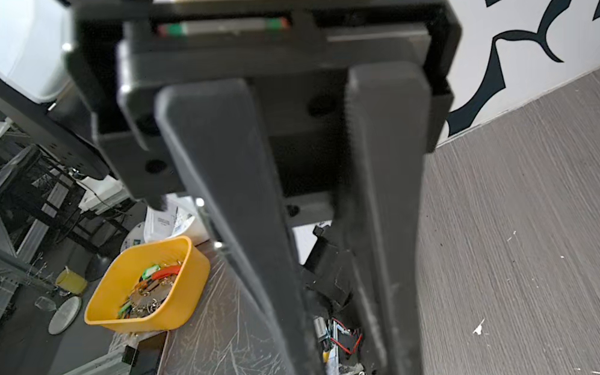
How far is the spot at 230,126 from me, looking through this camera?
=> Looks like 9.6 centimeters.
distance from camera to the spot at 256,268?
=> Approximately 8.9 centimeters.
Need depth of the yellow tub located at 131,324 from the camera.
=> Maybe 75.3 centimeters.
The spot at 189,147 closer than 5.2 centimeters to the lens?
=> No
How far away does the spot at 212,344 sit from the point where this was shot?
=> 67.5 centimeters.
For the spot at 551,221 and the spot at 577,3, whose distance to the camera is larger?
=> The spot at 577,3, it's more distant.
